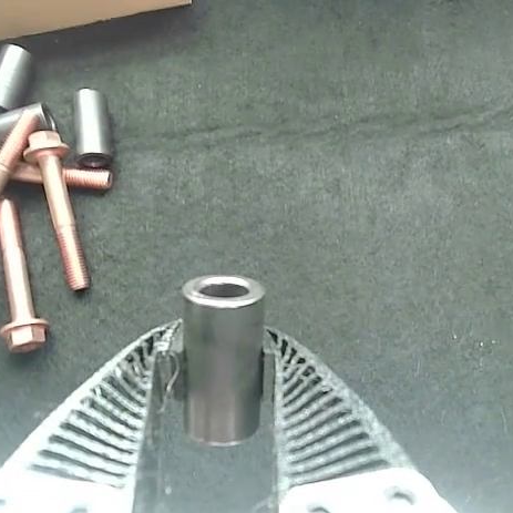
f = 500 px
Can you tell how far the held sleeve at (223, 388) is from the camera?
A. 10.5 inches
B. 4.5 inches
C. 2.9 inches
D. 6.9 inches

B

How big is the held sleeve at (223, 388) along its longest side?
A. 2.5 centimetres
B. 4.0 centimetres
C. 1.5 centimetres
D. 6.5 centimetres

B

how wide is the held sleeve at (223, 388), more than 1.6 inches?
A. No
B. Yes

A

